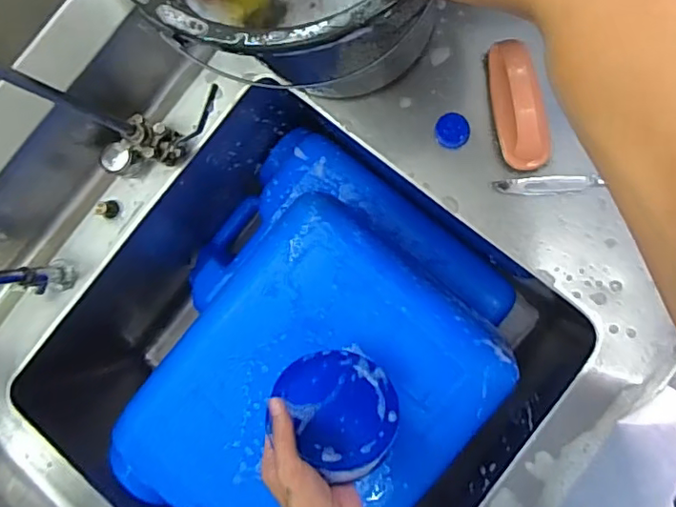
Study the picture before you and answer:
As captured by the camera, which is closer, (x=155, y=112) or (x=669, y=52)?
(x=669, y=52)

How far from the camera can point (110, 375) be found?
90.0 cm

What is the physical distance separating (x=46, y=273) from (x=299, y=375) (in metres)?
0.339

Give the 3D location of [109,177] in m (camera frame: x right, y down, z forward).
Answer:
(-0.275, -0.096, 0.697)

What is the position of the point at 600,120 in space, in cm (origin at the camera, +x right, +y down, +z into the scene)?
(11.3, -5.8, 22.8)

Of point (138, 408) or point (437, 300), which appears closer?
point (437, 300)

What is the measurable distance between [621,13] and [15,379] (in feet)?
2.439

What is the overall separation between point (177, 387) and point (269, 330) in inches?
5.11

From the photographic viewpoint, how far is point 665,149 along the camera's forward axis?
0.648ft

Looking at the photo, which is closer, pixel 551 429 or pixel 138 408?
pixel 551 429

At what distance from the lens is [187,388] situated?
0.667 metres

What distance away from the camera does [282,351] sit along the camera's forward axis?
0.629 meters

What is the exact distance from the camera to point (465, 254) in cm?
77.2

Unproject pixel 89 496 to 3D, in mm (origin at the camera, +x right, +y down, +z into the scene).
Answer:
(-279, 269, 700)

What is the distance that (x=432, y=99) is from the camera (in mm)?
634

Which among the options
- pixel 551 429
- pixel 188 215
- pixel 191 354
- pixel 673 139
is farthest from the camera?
pixel 188 215

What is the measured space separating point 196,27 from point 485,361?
0.424 metres

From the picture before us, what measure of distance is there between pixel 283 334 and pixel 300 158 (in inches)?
11.22

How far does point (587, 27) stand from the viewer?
0.761 feet

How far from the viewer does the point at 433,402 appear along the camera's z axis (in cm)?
60.7

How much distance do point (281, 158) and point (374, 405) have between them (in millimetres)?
413

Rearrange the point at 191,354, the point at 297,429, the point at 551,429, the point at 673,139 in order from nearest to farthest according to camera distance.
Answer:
the point at 673,139
the point at 297,429
the point at 551,429
the point at 191,354

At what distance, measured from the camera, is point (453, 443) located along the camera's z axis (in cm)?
61.2
